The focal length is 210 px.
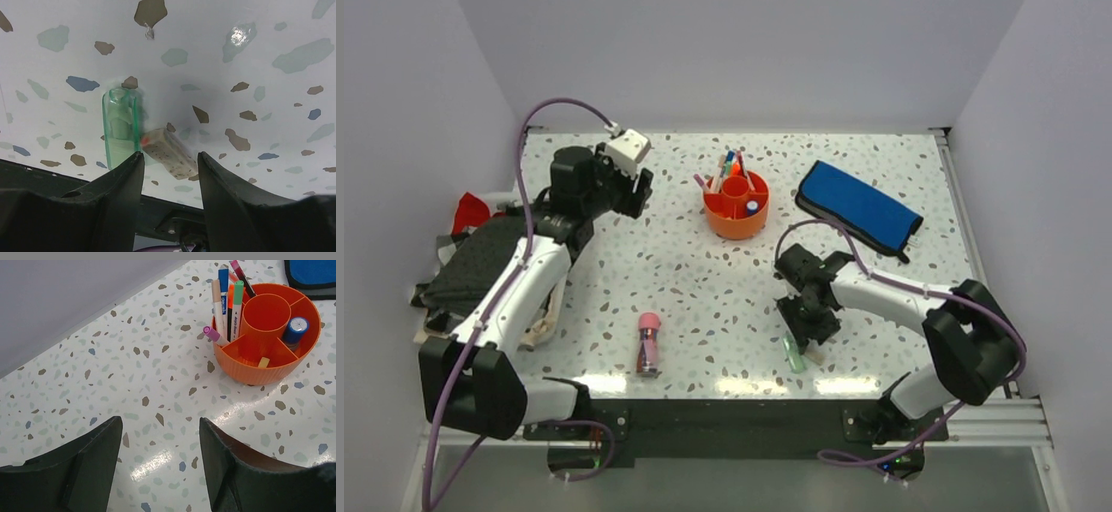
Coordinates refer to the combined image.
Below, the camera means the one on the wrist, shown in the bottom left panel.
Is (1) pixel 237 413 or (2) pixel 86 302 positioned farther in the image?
(2) pixel 86 302

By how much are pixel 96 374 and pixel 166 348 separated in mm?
155

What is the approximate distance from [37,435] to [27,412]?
0.193ft

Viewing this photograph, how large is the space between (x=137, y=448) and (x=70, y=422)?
0.15 m

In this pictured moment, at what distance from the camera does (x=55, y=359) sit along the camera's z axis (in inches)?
18.03

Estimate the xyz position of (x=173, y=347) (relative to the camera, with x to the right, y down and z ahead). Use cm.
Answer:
(0.5, -8.1, 41.8)

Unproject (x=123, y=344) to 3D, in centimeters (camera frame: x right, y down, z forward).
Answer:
(-10.3, -9.2, 44.0)

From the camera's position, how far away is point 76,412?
409mm

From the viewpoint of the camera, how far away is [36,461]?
0.237ft

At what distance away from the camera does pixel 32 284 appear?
1.266ft

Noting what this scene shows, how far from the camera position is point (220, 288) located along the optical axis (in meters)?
0.30

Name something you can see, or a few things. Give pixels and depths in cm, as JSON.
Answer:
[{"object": "beige eraser", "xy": [263, 362], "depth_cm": 32.6}, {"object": "blue-capped marker", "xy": [294, 330], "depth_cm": 28.8}]

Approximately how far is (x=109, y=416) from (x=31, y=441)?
17.0 centimetres

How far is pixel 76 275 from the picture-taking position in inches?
16.31

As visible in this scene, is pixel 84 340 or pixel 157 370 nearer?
pixel 157 370

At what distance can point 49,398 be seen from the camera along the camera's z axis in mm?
430

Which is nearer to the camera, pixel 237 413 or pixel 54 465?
pixel 54 465

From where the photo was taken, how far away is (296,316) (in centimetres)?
31.8
